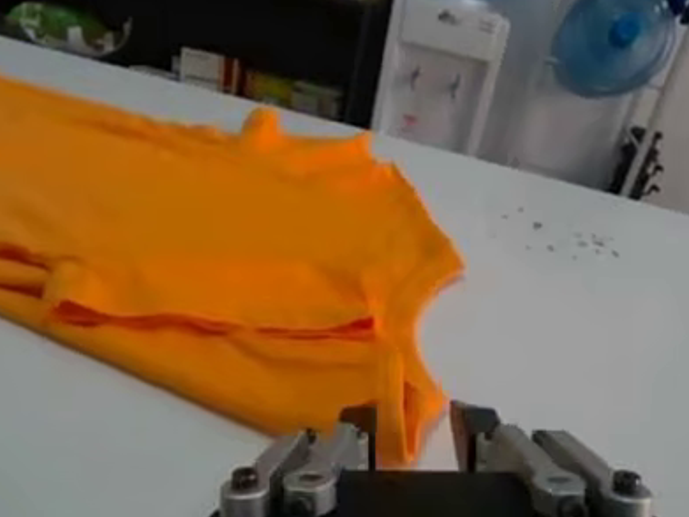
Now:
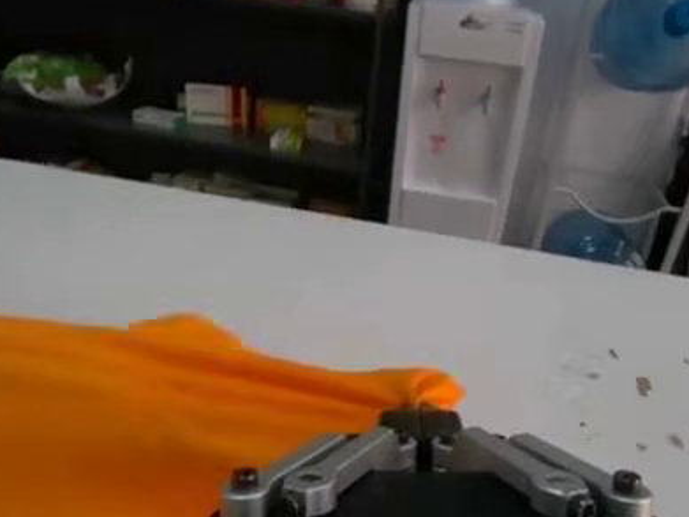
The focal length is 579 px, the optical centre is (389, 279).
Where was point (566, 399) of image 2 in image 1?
[484, 223]
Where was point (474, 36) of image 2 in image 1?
[450, 29]
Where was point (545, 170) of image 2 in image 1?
[502, 161]
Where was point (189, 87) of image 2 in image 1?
[185, 51]
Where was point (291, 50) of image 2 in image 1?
[284, 28]
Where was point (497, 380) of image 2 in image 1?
[440, 209]
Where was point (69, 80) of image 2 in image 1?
[72, 30]
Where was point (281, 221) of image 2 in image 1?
[291, 118]
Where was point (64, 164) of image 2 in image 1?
hidden
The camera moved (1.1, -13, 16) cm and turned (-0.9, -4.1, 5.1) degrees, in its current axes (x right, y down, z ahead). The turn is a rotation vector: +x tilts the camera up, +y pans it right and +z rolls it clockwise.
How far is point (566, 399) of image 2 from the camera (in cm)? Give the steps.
In image 1: (484, 223)
Lens distortion: small
Corrected for the turn = (484, 223) rotated by (0.9, 4.1, -5.1) degrees = (521, 203)
Parallax in y = 203 − 399 = -196 px
Pixels from centre = 203 − 279 = -76 px
Depth = (focal length × move down − pixels from centre × move ahead) ÷ parallax = (579 × (-13) − (-76) × 16) ÷ (-196) = (-7527 − (-1216)) ÷ (-196) = -6311 ÷ (-196) = 32.2 cm
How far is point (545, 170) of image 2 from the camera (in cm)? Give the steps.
In image 1: (502, 161)
Lens distortion: small
Corrected for the turn = (502, 161) rotated by (0.9, 4.1, -5.1) degrees = (534, 138)
Parallax in y = 138 − 170 = -32 px
Pixels from centre = 138 − 279 = -141 px
Depth = (focal length × move down − pixels from centre × move ahead) ÷ parallax = (579 × (-13) − (-141) × 16) ÷ (-32) = (-7527 − (-2256)) ÷ (-32) = -5271 ÷ (-32) = 164.7 cm
